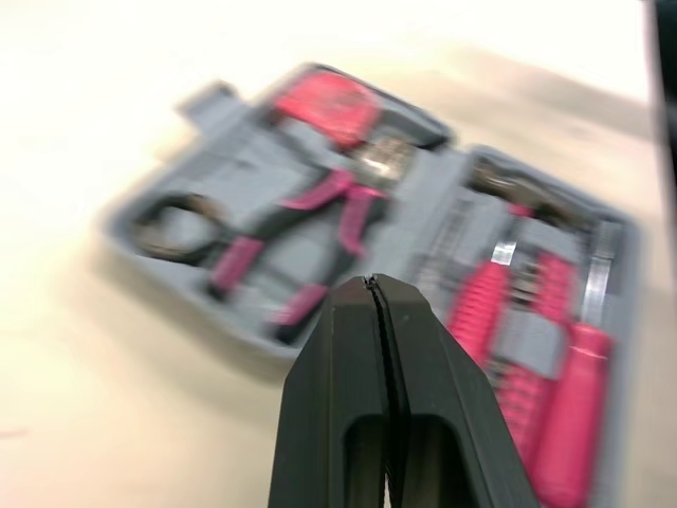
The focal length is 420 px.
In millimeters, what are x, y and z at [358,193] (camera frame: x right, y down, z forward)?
(12, -37, 237)

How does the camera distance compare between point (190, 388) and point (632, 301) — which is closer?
point (190, 388)

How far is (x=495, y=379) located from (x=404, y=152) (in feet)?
0.488

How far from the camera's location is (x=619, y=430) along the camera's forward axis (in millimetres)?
180

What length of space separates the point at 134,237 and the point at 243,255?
5.4 centimetres

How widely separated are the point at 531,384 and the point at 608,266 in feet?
0.330

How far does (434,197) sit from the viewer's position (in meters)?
0.246

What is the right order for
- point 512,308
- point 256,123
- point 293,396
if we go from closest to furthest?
point 293,396, point 512,308, point 256,123

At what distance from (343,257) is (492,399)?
0.483ft

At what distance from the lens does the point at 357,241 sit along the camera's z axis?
0.705 ft

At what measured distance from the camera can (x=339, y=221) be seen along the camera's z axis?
0.733 feet

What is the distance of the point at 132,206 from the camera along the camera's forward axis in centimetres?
21.5

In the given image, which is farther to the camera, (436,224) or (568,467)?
(436,224)

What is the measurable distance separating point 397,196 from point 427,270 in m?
0.052

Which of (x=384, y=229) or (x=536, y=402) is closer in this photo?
(x=536, y=402)

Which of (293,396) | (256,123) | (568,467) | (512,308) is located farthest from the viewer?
(256,123)

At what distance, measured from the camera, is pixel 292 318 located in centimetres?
18.3

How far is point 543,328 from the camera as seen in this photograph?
0.203 m

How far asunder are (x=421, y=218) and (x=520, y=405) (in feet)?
0.349

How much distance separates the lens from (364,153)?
0.254 m

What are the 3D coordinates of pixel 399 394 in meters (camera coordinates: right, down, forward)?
(0.009, 0.020, 0.061)

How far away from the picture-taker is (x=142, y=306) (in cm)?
19.1

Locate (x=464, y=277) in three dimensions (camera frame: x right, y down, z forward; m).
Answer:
(0.065, 0.010, 0.210)
